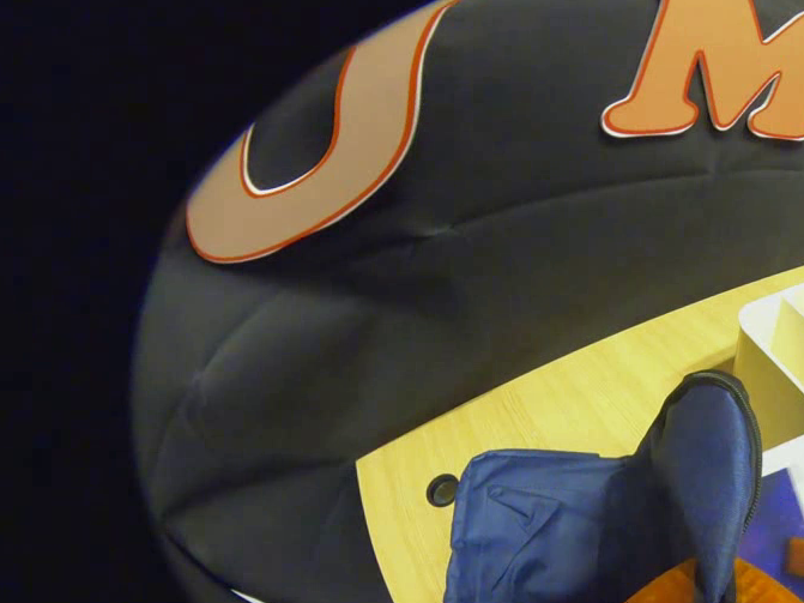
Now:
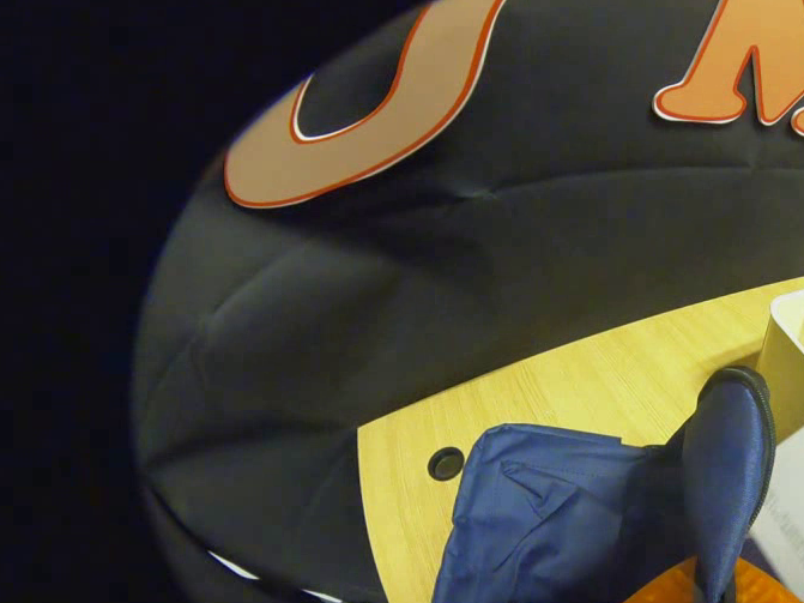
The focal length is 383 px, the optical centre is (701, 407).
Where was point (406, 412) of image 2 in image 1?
[400, 444]
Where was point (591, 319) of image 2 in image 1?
[568, 337]
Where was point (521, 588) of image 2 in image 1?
[517, 602]
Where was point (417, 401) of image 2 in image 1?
[409, 431]
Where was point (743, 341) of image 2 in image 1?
[721, 345]
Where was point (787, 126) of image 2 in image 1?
[744, 129]
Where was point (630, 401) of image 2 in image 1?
[612, 413]
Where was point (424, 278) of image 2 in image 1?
[400, 315]
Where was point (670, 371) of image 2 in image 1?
[649, 381]
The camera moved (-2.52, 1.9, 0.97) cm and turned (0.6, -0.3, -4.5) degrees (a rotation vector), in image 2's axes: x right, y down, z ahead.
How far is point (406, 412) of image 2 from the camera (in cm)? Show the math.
Same point in image 1: (400, 444)
Lens distortion: too large to triangulate
Depth by eye ≈ 46.8 cm
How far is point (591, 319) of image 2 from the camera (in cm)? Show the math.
Same point in image 1: (568, 337)
Lens distortion: too large to triangulate
Depth by eye ≈ 56.7 cm
